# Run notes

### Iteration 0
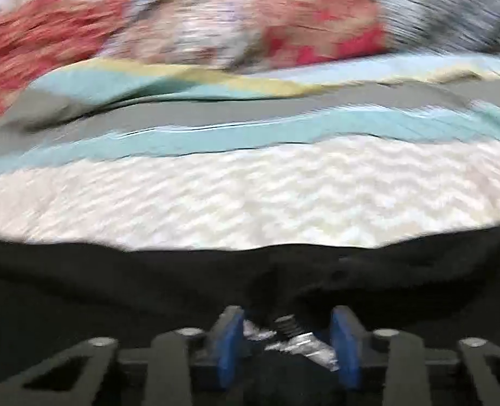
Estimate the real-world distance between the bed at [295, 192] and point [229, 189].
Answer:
9.5 cm
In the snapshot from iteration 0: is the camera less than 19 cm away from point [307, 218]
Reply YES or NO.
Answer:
NO

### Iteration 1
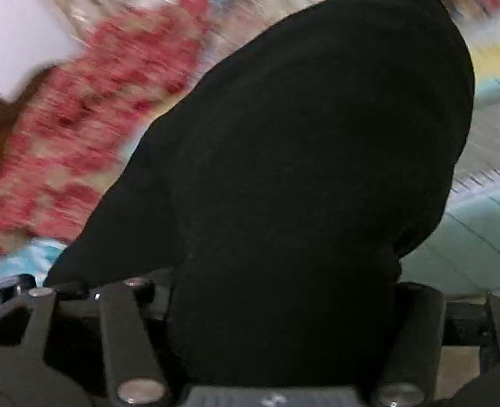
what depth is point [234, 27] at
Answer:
61.1 cm
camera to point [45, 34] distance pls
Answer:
130.6 cm
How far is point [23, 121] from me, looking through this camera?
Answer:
108.6 cm
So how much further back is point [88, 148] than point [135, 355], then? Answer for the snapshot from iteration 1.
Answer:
78.8 cm
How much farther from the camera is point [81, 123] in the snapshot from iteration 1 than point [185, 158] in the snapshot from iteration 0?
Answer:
30.5 cm
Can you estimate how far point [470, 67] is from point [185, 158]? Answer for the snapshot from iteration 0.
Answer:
52.3 cm
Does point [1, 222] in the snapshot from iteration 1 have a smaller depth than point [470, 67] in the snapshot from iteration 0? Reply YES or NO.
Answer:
NO
